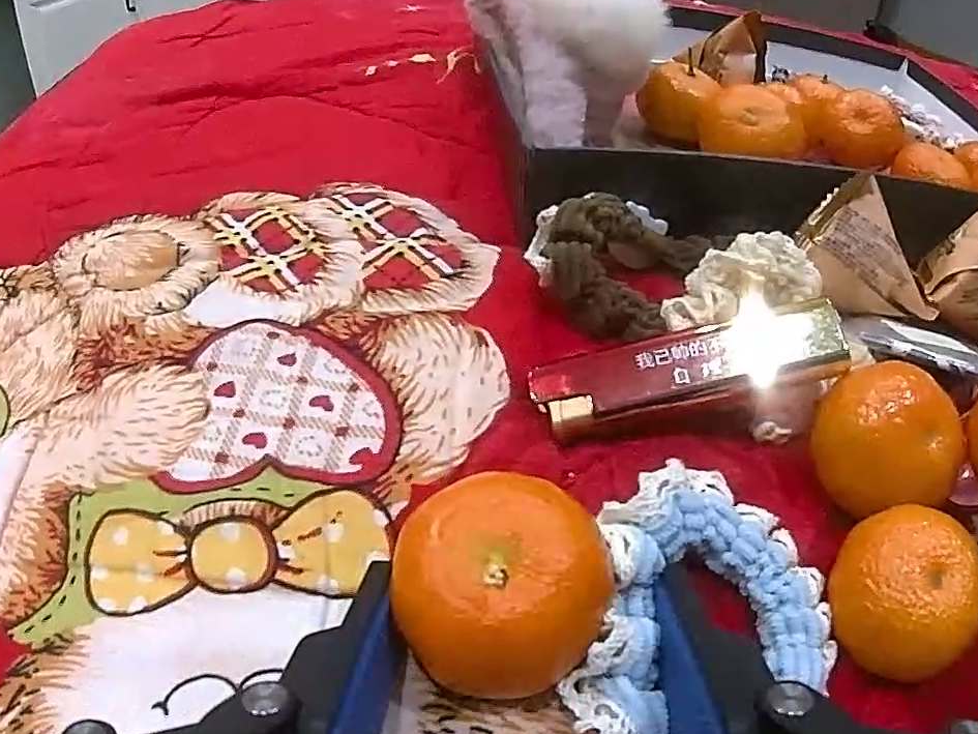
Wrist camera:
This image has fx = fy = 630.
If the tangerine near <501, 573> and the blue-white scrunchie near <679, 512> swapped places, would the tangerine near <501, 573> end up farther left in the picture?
no

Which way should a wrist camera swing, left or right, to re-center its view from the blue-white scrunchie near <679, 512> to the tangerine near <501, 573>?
left

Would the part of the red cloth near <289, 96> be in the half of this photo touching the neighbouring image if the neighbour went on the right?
no

